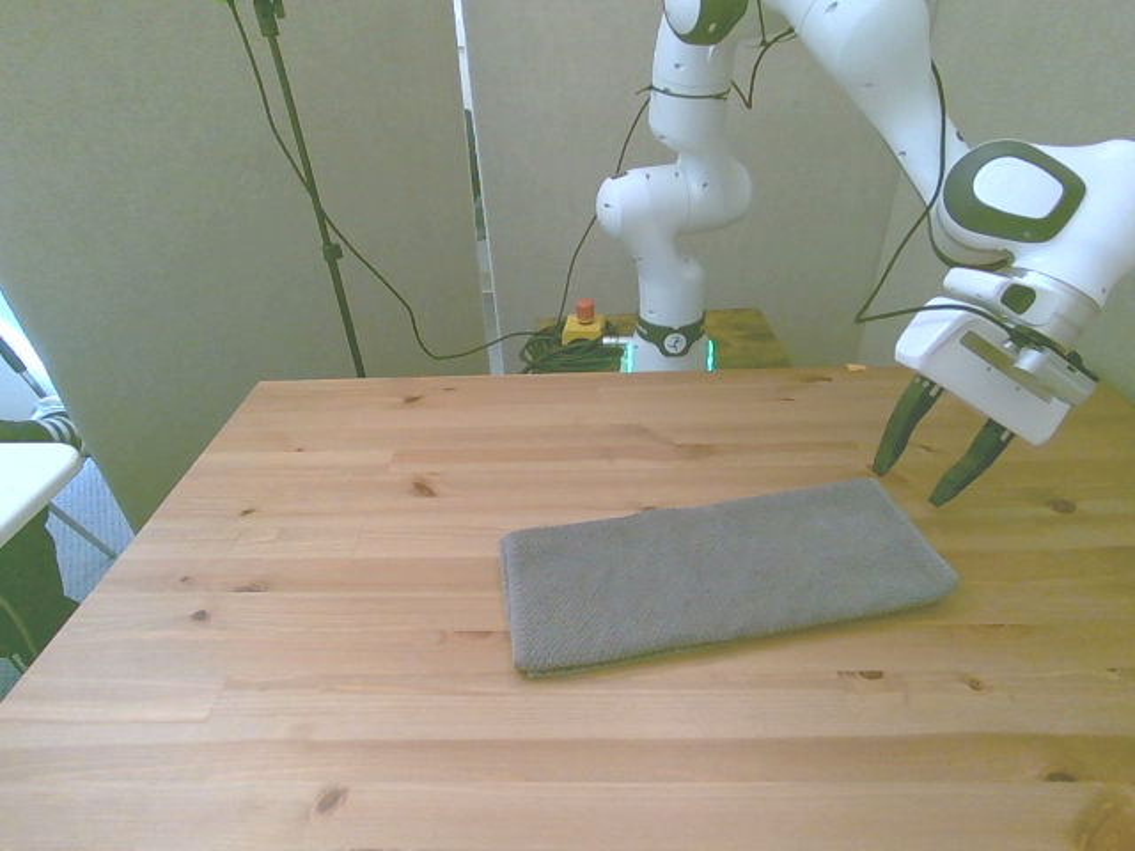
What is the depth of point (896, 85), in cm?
71.2
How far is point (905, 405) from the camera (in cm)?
65.5
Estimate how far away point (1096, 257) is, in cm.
58.9
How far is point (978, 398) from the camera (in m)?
0.641
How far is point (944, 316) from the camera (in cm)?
60.6
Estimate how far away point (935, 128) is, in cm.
73.6
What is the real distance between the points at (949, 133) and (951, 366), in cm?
28.7
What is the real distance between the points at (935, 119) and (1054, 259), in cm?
22.7
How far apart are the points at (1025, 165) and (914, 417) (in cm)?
23.6
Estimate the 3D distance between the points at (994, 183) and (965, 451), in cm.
25.6
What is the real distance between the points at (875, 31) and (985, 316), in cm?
30.1
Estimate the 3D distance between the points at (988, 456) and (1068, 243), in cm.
20.6
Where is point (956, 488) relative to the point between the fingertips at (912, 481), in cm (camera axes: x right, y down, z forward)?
4.4, 0.7, 0.0
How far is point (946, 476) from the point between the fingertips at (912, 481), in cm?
4.5
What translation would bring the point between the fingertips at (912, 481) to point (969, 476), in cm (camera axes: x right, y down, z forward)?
5.5, -0.5, -0.2
